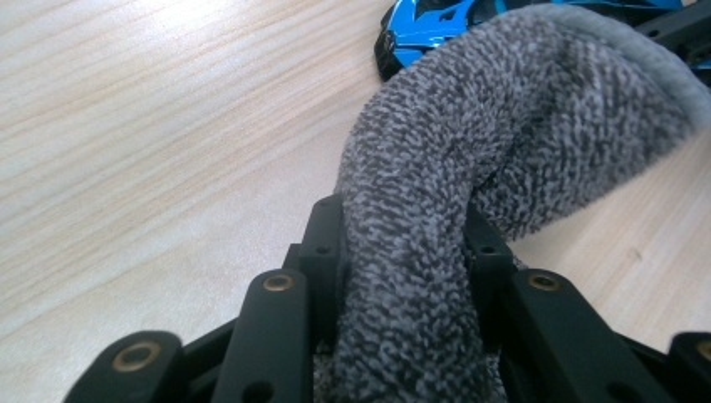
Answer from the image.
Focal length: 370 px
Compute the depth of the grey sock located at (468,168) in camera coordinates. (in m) 0.083 meters
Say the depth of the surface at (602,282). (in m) 0.135 meters
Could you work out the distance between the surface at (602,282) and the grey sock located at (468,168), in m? 0.092 meters
